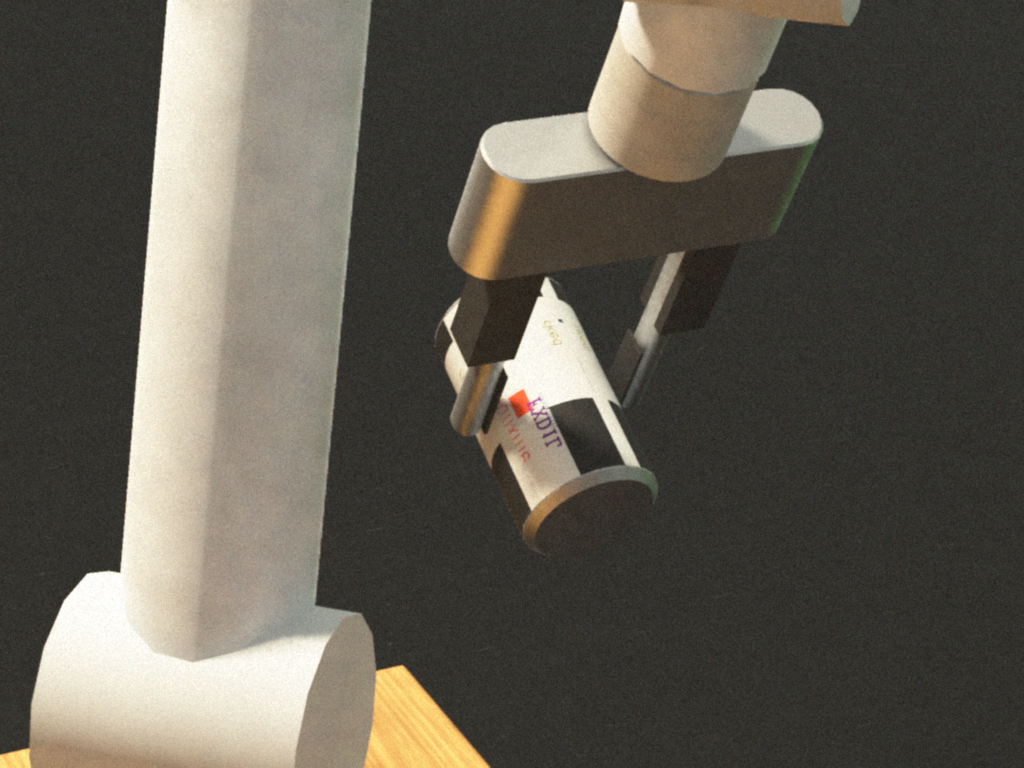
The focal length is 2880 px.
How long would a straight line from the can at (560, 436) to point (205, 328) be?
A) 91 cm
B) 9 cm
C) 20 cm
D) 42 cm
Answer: D
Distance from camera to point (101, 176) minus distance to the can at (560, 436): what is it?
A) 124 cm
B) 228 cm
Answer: B
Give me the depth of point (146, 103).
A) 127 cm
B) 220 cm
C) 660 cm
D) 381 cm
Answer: D
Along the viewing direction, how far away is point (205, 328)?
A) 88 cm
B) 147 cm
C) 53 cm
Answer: A
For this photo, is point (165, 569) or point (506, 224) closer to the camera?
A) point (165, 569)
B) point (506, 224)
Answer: A
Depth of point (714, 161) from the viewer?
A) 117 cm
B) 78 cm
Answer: A
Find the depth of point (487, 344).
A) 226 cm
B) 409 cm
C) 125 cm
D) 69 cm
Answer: C
